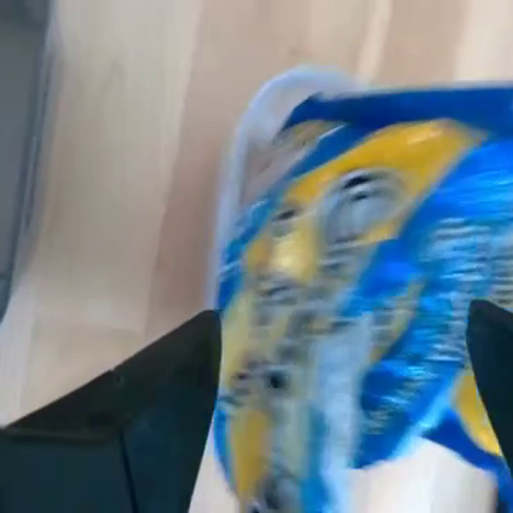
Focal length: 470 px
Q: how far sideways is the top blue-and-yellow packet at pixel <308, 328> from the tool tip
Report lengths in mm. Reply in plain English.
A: With respect to the gripper tips, the lateral displacement of the top blue-and-yellow packet at pixel <308, 328> is 6 mm left.
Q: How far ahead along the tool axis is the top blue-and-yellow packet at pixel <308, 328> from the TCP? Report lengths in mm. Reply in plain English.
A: In the pointing direction, the distance still to close between the jaws and the top blue-and-yellow packet at pixel <308, 328> is 17 mm.
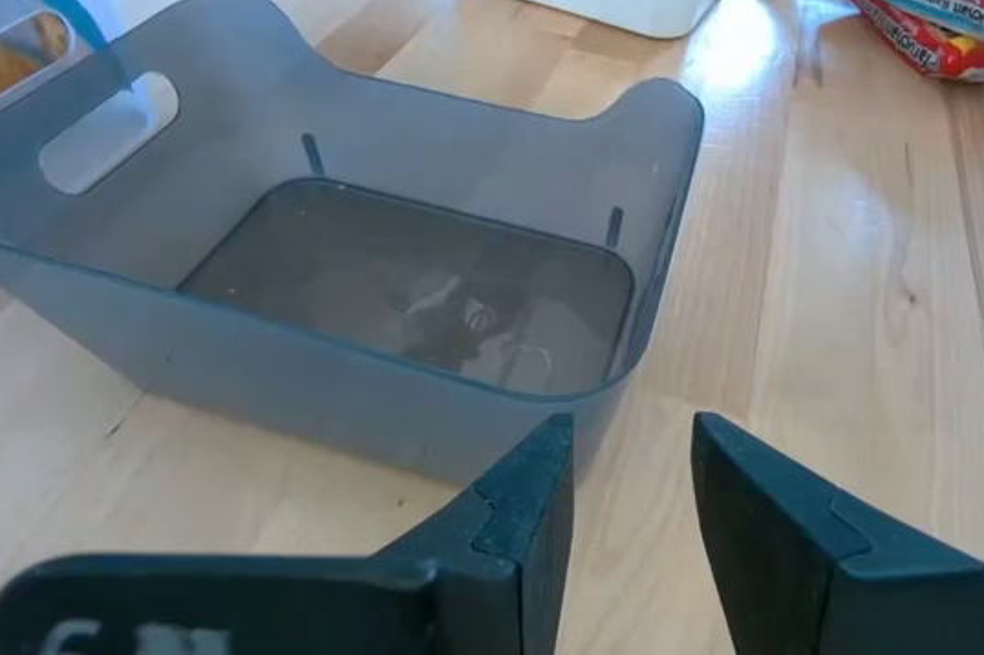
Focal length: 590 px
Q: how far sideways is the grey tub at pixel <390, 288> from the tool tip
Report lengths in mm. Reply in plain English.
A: With respect to the gripper tips, the lateral displacement of the grey tub at pixel <390, 288> is 87 mm left.
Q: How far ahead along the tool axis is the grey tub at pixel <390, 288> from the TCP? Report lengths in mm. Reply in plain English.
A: In the pointing direction, the distance still to close between the jaws and the grey tub at pixel <390, 288> is 140 mm.
